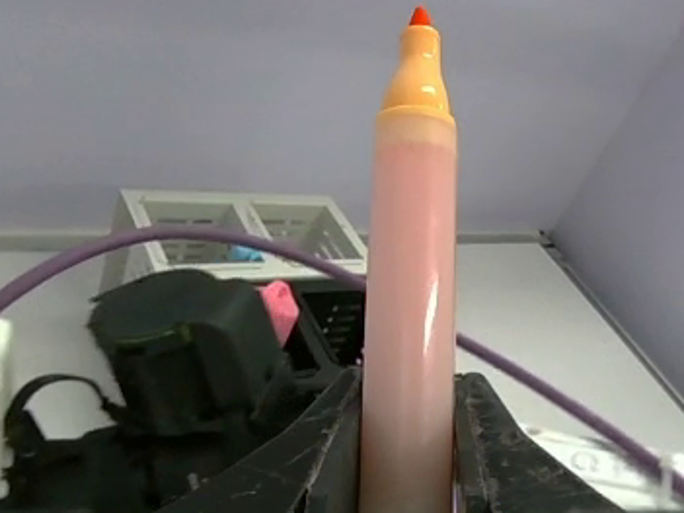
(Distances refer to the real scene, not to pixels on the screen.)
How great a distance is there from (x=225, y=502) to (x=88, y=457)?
30.3 cm

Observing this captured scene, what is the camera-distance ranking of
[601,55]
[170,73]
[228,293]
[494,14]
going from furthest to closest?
[601,55]
[494,14]
[170,73]
[228,293]

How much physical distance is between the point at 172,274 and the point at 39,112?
387 mm

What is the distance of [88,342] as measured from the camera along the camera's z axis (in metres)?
0.650

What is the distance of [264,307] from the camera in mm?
357

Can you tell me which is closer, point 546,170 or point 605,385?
point 605,385

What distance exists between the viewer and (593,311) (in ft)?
3.172

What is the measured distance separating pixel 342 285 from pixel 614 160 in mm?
577

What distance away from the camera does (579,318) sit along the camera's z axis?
0.942m

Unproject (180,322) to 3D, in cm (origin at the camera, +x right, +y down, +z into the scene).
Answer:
(-6.5, 2.7, 32.2)

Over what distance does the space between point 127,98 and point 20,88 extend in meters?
0.084

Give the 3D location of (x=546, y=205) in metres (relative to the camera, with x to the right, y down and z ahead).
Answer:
(0.293, -0.073, 1.070)

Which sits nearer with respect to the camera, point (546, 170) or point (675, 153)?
point (675, 153)

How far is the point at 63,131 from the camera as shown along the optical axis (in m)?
0.700

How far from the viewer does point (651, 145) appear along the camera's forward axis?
3.182 feet

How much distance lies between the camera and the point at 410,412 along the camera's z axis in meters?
0.111

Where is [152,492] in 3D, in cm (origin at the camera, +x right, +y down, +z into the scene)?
(-8.5, 10.7, 35.4)

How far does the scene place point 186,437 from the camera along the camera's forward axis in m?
0.351

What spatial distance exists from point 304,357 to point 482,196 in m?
0.517

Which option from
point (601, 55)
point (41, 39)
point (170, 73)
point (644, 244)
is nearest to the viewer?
point (41, 39)

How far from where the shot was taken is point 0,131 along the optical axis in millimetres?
677

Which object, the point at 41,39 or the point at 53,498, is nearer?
the point at 53,498

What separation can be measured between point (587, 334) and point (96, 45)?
0.627m
